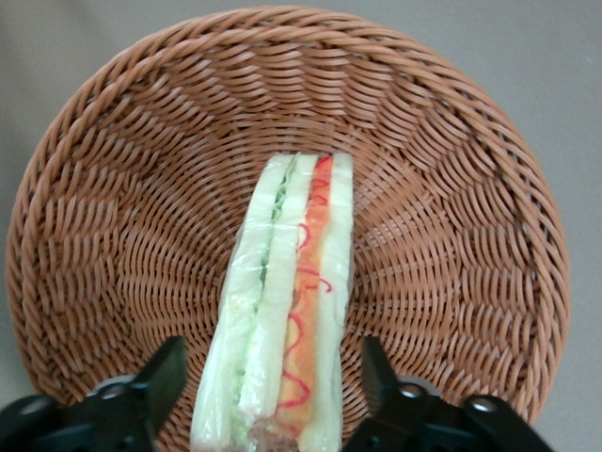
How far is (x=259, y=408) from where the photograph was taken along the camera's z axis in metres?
0.115

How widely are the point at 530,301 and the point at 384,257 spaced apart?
0.077 m

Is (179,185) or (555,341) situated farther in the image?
(179,185)

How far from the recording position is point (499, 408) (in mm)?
98

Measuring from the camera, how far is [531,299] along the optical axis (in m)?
0.180

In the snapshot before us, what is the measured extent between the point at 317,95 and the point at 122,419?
169 millimetres

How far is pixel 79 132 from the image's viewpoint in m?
0.184

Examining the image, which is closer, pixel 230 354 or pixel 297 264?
pixel 230 354

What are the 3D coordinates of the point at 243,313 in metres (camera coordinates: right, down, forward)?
(-0.023, 0.031, 0.136)

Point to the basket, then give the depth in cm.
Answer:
(113, 217), 22.9 cm

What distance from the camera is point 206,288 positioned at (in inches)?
9.17

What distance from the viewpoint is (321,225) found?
16.4 centimetres

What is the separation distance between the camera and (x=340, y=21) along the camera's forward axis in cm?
16.4

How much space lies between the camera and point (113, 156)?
208 mm

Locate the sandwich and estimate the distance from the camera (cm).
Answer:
[287,311], 13.6 cm

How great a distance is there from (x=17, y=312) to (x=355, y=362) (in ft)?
0.647

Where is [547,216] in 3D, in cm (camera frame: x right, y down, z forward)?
(11.4, -0.7, 16.9)

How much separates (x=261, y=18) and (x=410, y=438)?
0.172m

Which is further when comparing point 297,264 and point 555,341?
point 555,341
